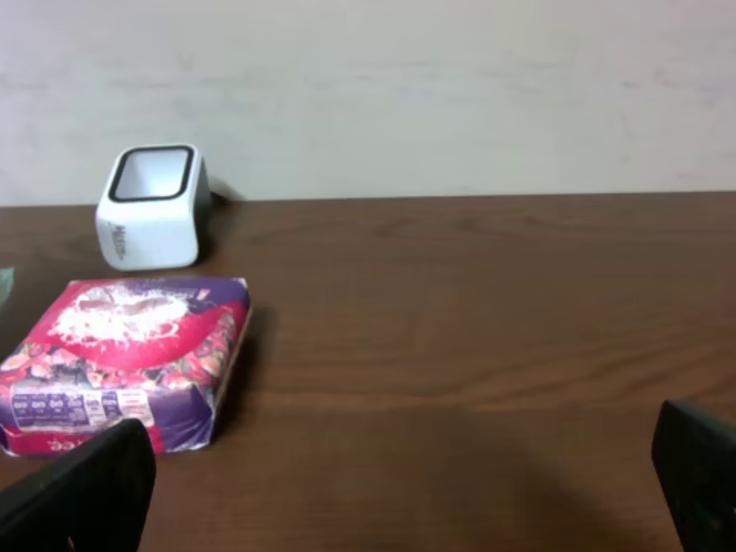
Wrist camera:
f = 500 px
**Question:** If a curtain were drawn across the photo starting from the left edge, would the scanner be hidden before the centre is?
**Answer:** yes

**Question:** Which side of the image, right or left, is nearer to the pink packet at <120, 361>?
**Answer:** left

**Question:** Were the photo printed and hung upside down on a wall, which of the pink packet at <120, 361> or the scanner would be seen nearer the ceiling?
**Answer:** the pink packet

